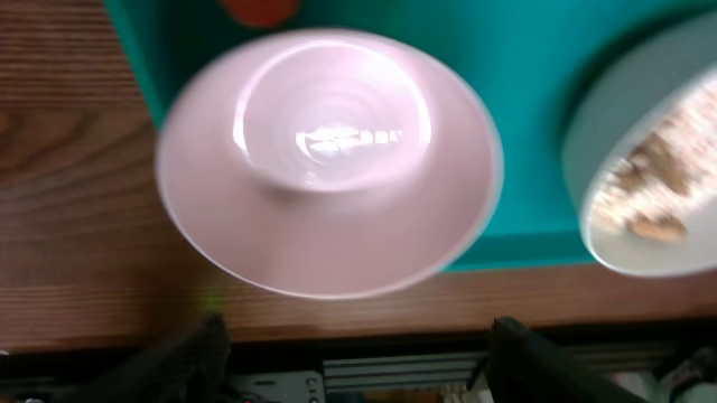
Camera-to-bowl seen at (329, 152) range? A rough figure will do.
approximately 17 centimetres
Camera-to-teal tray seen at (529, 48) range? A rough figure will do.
approximately 15 centimetres
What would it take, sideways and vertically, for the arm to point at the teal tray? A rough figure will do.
7 centimetres right, 6 centimetres up
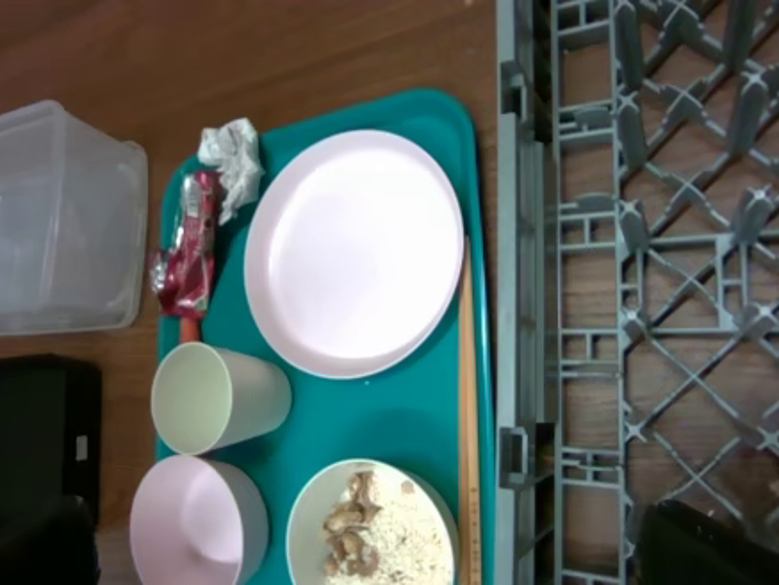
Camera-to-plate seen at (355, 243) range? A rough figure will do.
approximately 45 centimetres
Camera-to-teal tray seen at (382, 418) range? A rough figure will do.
approximately 43 centimetres
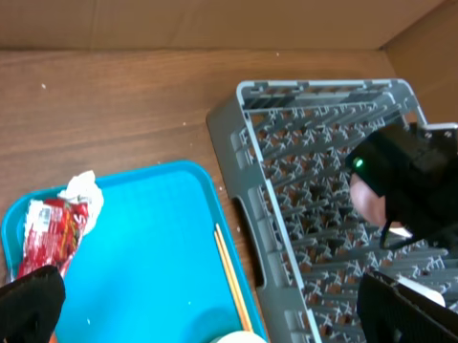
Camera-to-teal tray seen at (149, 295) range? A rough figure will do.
approximately 44 centimetres
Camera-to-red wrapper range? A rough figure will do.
approximately 39 centimetres
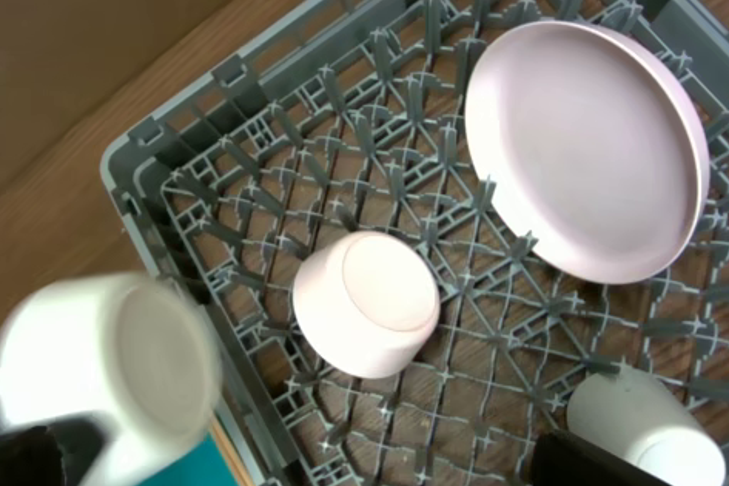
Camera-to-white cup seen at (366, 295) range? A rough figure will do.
approximately 37 centimetres
